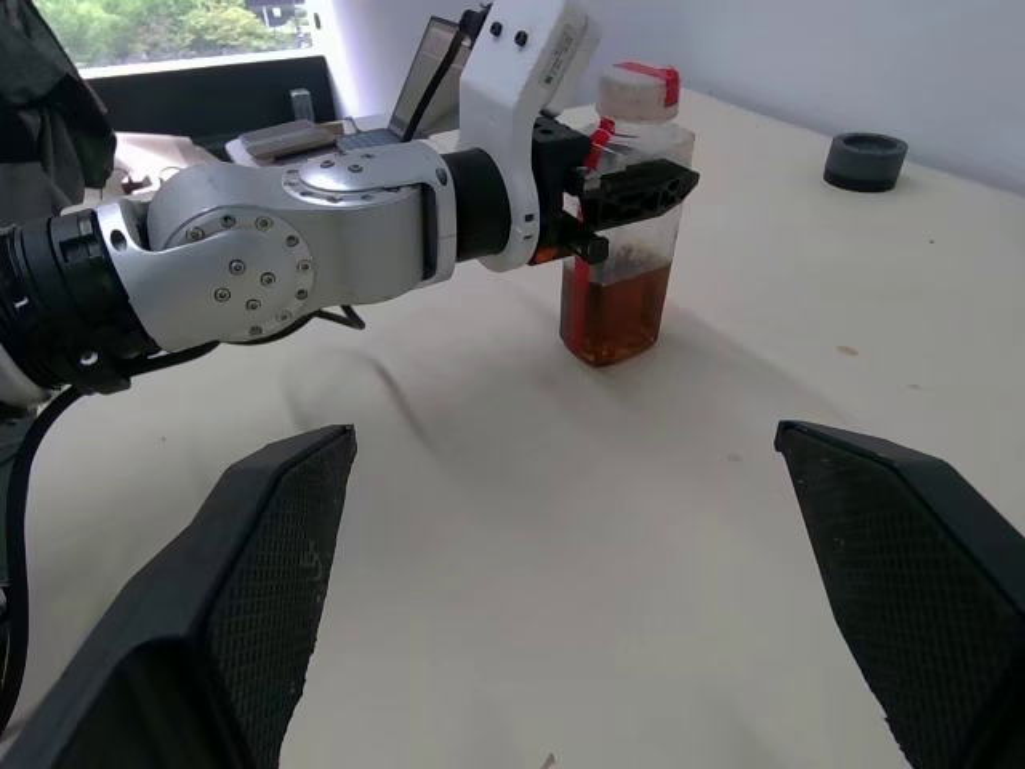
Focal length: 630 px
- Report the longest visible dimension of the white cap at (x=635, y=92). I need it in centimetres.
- Somewhere around 3.9 cm.
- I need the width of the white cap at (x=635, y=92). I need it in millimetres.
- Around 28 mm, I'd say.
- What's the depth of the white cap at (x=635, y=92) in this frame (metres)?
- The camera is 0.304 m from the white cap at (x=635, y=92).
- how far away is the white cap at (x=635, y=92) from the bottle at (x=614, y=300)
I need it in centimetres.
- They're about 10.8 cm apart.
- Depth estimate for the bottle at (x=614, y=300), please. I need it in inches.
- The depth is 14.1 in.
